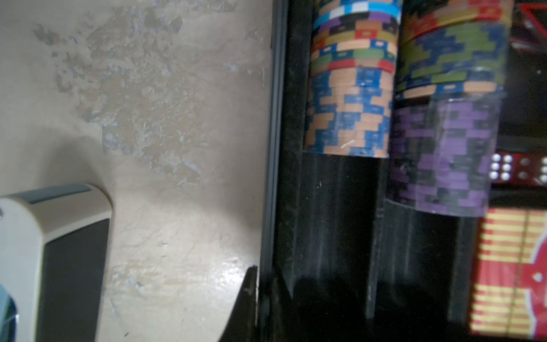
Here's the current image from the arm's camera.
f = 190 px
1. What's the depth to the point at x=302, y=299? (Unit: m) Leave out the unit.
0.130
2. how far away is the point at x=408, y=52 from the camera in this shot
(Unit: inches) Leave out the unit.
3.9
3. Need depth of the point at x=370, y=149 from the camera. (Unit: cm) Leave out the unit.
9.1
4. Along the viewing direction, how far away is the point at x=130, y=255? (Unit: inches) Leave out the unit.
5.4
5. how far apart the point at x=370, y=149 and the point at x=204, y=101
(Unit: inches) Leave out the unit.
4.1
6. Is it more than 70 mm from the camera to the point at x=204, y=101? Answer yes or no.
Yes
